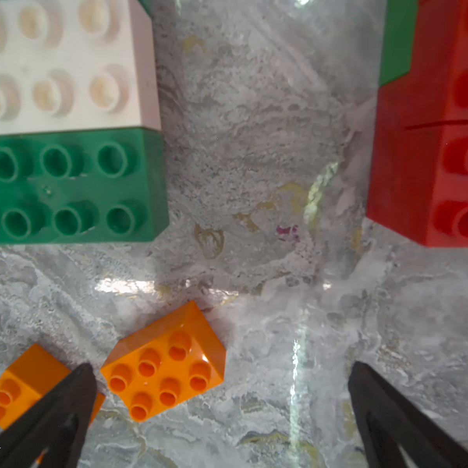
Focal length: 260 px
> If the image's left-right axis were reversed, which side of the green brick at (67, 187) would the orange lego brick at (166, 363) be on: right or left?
left
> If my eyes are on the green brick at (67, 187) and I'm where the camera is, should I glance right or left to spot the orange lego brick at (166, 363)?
right
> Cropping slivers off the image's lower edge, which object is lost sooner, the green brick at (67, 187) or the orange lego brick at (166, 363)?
the orange lego brick
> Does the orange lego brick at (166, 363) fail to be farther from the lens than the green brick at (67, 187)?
no
